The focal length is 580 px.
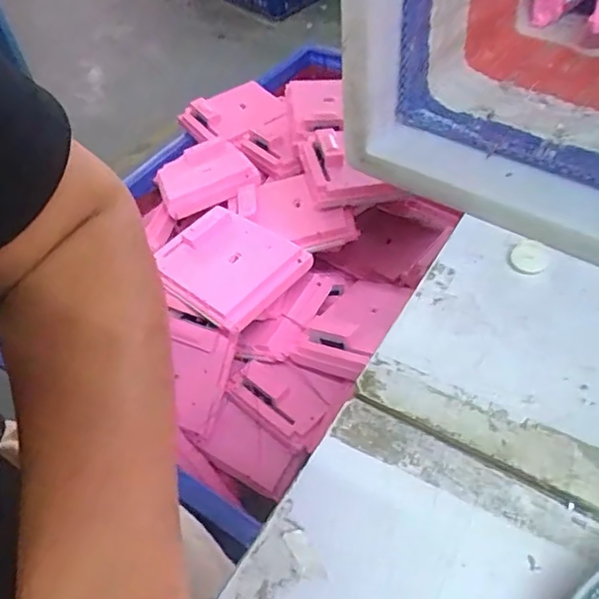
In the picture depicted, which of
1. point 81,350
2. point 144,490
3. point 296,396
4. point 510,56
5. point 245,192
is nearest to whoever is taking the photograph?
point 144,490

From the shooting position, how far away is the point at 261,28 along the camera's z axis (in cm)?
194.1

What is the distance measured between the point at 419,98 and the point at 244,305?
0.29 m

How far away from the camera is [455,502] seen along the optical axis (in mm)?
289

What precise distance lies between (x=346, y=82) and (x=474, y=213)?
0.13 meters

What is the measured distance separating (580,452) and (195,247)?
1.636ft

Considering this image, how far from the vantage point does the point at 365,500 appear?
0.960ft

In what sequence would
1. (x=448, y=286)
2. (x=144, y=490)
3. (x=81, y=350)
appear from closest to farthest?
1. (x=144, y=490)
2. (x=81, y=350)
3. (x=448, y=286)

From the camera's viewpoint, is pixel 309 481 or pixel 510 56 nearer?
pixel 309 481

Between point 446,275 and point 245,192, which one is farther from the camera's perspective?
point 245,192

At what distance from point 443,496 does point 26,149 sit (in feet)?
0.83

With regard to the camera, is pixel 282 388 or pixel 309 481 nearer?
pixel 309 481

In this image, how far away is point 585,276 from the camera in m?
0.37

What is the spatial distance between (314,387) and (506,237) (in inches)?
13.05

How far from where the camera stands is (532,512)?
281mm

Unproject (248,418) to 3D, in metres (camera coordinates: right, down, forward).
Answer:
(-0.061, 0.143, 0.692)

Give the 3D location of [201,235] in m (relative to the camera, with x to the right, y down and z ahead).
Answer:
(-0.119, -0.078, 0.700)

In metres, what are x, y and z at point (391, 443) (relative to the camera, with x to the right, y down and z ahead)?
(0.050, 0.077, 0.311)

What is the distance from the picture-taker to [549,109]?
0.45 m

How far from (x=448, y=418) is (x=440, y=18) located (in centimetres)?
31.0

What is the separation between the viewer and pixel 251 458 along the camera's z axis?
690 millimetres

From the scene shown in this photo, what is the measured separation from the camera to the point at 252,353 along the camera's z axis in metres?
0.70

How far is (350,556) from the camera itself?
275mm
